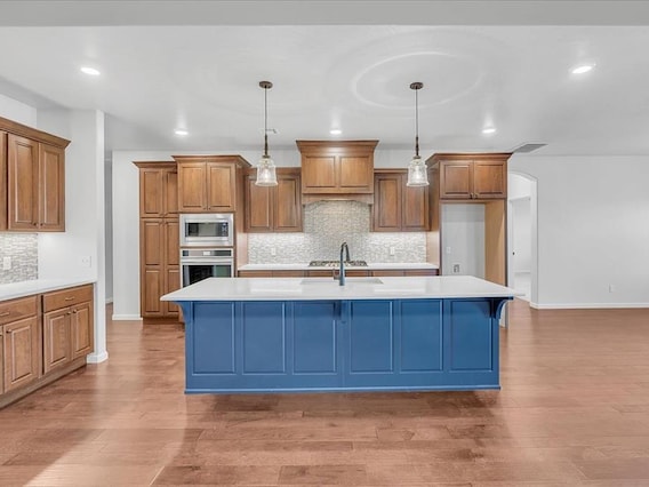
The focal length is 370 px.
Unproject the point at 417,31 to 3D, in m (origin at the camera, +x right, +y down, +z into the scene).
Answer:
(0.62, -1.40, 2.41)

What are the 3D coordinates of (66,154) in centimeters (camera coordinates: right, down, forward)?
(-273, -94, 401)

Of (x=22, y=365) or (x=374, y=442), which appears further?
(x=22, y=365)

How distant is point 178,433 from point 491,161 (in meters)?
4.99

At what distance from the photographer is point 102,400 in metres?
3.10

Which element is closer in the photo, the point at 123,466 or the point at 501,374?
the point at 123,466

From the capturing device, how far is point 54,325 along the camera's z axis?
3406mm

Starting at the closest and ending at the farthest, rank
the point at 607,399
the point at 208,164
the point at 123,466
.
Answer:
the point at 123,466 < the point at 607,399 < the point at 208,164

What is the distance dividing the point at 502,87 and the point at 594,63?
0.71 m

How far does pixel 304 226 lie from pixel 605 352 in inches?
164

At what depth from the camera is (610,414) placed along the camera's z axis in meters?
2.66

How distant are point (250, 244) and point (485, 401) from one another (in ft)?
13.4

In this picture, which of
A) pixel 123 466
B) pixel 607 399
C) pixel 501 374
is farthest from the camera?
pixel 501 374

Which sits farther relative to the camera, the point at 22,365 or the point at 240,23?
the point at 22,365

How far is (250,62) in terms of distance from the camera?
2877 millimetres

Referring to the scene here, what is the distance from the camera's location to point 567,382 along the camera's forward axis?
3.26 m

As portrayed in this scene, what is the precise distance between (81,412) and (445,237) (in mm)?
5012

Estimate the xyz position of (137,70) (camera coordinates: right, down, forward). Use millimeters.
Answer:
(-1505, -1398, 3035)

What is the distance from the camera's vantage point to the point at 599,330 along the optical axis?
491 cm

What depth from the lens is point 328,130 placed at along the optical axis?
4.77 metres

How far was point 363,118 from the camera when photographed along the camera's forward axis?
4267mm

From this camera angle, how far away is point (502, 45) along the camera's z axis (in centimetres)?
257

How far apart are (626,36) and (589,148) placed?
3975mm
